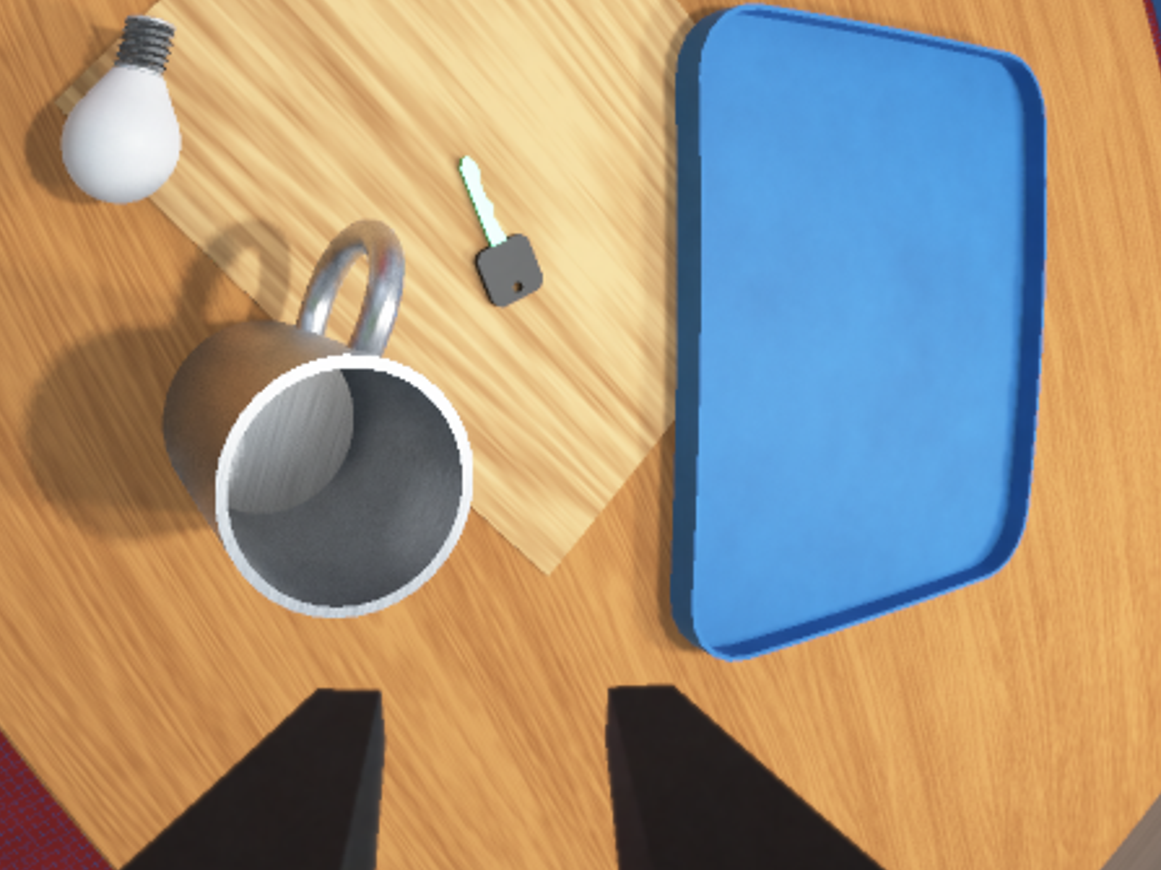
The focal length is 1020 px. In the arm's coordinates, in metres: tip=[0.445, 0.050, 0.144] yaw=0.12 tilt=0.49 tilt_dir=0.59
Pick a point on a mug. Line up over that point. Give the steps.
Mug: at (325, 450)
Going straight down, the gripper lands at: (227, 444)
Gap right in the image ≈ 0.051 m
Gap up in the image ≈ -0.026 m
Image right, in the arm's axes = (cos(yaw), sin(yaw)) = (cos(0.12), sin(0.12)) = (0.993, 0.120)
Image up, in the arm's axes = (-sin(yaw), cos(yaw)) = (-0.120, 0.993)
Move = gap right * image right + gap up * image up = 0.051 * (0.993, 0.120) + (-0.026) * (-0.120, 0.993) = (0.054, -0.020) m
New position = tip + move = (0.445, 0.050) + (0.054, -0.020) = (0.499, 0.030) m
Distance to move = sqrt(0.054^2 + (-0.020)^2) = 0.058 m
Lined up to begin with (within 0.02 m)? 0.058 >= 0.02, so no
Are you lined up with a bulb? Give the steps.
Bulb: at (125, 120)
Going straight down, the gripper lands at: (227, 444)
Gap right in the image ≈ -0.016 m
Gap up in the image ≈ 0.083 m
Image right, in the arm's axes = (cos(yaw), sin(yaw)) = (cos(0.12), sin(0.12)) = (0.993, 0.120)
Image up, in the arm's axes = (-sin(yaw), cos(yaw)) = (-0.120, 0.993)
Move = gap right * image right + gap up * image up = -0.016 * (0.993, 0.120) + 0.083 * (-0.120, 0.993) = (-0.026, 0.080) m
New position = tip + move = (0.445, 0.050) + (-0.026, 0.080) = (0.419, 0.130) m
Distance to move = sqrt((-0.026)^2 + 0.080^2) = 0.084 m
Lined up (within 0.02 m)? 0.084 >= 0.02, so no
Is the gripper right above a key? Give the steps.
Key: at (502, 250)
Going straight down, the gripper lands at: (227, 444)
Gap right in the image ≈ 0.120 m
Gap up in the image ≈ 0.040 m
Image right, in the arm's axes = (cos(yaw), sin(yaw)) = (cos(0.12), sin(0.12)) = (0.993, 0.120)
Image up, in the arm's axes = (-sin(yaw), cos(yaw)) = (-0.120, 0.993)
Move = gap right * image right + gap up * image up = 0.120 * (0.993, 0.120) + 0.040 * (-0.120, 0.993) = (0.114, 0.054) m
New position = tip + move = (0.445, 0.050) + (0.114, 0.054) = (0.559, 0.104) m
Distance to move = sqrt(0.114^2 + 0.054^2) = 0.126 m
Lined up (within 0.02 m)? 0.126 >= 0.02, so no
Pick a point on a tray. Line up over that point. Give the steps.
Tray: at (850, 323)
Going straight down, the gripper lands at: (227, 444)
Gap right in the image ≈ 0.298 m
Gap up in the image ≈ 0.003 m
Image right, in the arm's axes = (cos(yaw), sin(yaw)) = (cos(0.12), sin(0.12)) = (0.993, 0.120)
Image up, in the arm's axes = (-sin(yaw), cos(yaw)) = (-0.120, 0.993)
Move = gap right * image right + gap up * image up = 0.298 * (0.993, 0.120) + 0.003 * (-0.120, 0.993) = (0.296, 0.039) m
New position = tip + move = (0.445, 0.050) + (0.296, 0.039) = (0.741, 0.089) m
Distance to move = sqrt(0.296^2 + 0.039^2) = 0.299 m
Lined up to begin with (within 0.02 m)? 0.299 >= 0.02, so no
